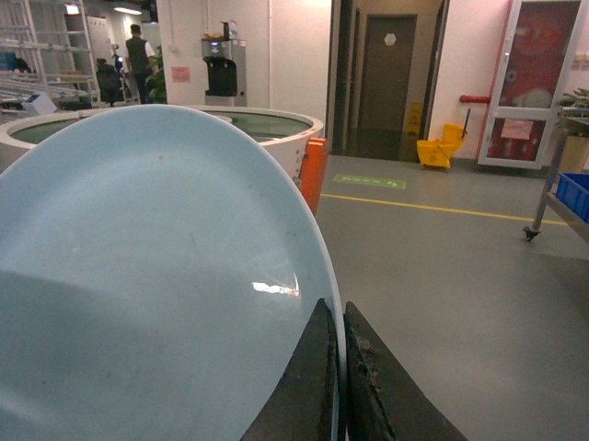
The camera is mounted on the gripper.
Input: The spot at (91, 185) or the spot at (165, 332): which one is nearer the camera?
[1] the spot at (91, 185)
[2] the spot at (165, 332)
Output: [2] the spot at (165, 332)
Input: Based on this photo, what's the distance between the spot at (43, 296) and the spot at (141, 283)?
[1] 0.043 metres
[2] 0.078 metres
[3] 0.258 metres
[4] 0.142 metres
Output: [1] 0.043 metres
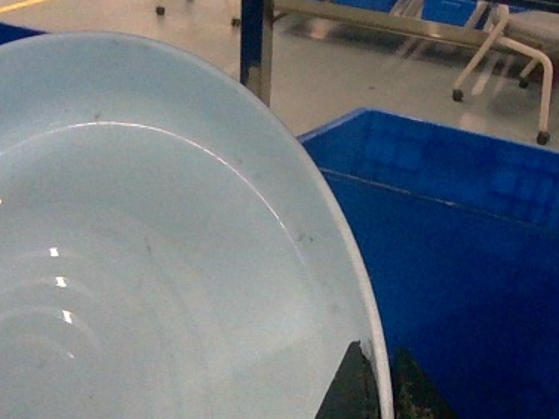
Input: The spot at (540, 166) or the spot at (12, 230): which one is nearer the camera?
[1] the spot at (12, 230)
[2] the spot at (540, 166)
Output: [1] the spot at (12, 230)
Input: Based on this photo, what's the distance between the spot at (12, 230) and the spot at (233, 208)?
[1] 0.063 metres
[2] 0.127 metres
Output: [1] 0.063 metres
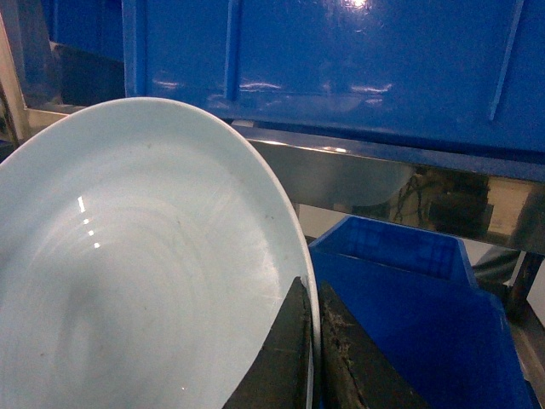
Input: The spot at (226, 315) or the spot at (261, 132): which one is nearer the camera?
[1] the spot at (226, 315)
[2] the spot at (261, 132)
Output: [1] the spot at (226, 315)
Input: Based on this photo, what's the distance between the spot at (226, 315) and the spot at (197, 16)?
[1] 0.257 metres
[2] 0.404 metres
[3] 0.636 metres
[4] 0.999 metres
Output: [1] 0.257 metres
